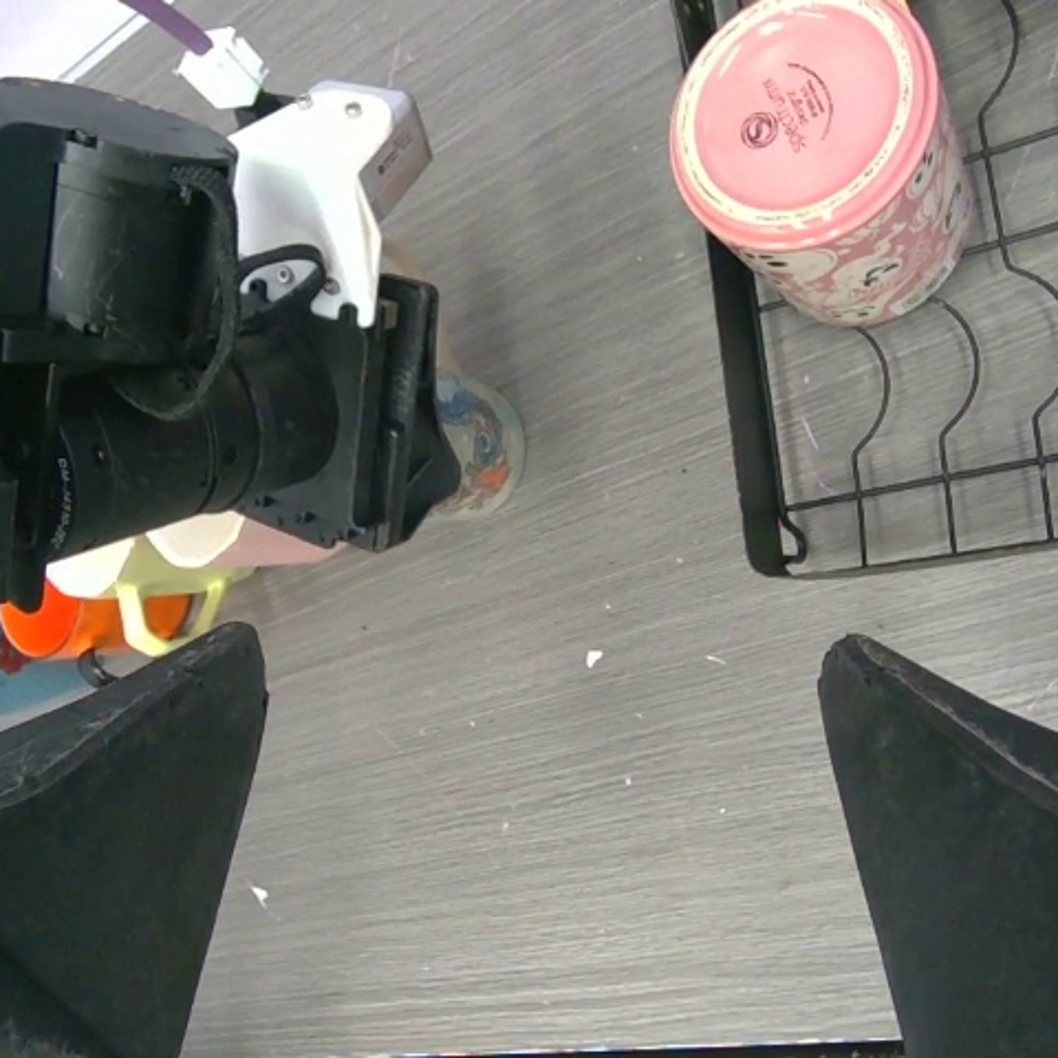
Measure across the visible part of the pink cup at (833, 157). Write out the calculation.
True size ≈ 8.2 cm
Edge pixels: (687, 201), (948, 123)
Size in pixels = sqrt((948 - 687)^2 + (201 - 123)^2) = 272 px
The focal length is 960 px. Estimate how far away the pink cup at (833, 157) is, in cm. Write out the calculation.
Distance from the camera = focal length * true size / size in pixels = 960 * 8.2 / 272 = 28.9 cm
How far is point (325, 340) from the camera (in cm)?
31.5
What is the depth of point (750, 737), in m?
0.443
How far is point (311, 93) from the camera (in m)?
0.301
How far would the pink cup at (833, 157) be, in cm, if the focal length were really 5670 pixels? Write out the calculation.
Distance from the camera = focal length * true size / size in pixels = 5670 * 8.2 / 272 = 170.9 cm
